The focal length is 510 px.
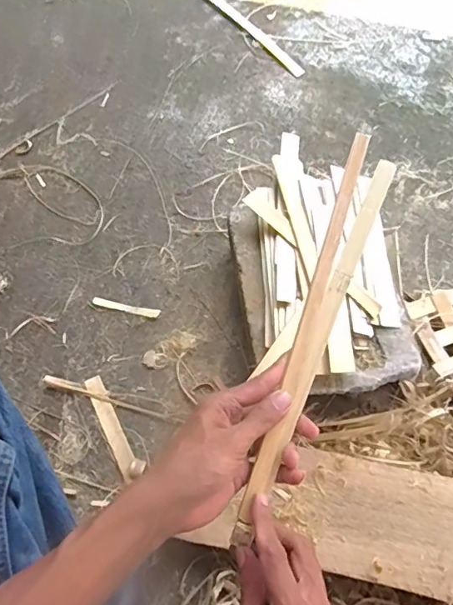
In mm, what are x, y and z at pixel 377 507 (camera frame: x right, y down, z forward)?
(172, 232, 590)

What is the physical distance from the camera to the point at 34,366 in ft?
2.402

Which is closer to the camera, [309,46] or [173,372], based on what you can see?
[173,372]

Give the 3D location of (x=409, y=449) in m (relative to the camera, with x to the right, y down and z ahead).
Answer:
(0.228, 0.183, 0.646)

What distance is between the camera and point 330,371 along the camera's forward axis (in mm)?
596

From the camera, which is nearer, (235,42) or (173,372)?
(173,372)

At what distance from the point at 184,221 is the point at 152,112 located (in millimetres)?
244

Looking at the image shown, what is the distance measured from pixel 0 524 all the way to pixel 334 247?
0.345 meters

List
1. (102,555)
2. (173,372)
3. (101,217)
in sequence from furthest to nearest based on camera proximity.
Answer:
(101,217)
(173,372)
(102,555)

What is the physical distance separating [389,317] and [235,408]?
0.295 metres

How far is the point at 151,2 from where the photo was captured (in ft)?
3.447

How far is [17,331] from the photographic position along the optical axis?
0.753 meters

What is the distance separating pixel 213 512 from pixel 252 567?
0.051m

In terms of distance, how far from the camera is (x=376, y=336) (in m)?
0.633

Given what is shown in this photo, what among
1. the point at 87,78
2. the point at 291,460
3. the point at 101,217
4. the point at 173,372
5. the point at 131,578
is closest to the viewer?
the point at 291,460

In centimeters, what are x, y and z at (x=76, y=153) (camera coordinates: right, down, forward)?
(-26.5, -26.2, 89.6)

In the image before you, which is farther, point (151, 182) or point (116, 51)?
point (116, 51)

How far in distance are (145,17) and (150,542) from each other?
3.315ft

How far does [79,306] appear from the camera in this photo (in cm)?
77.1

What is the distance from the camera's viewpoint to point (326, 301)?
18.24 inches

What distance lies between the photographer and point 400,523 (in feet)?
1.910

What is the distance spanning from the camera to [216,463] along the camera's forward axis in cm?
37.7

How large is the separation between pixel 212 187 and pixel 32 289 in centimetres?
32.9
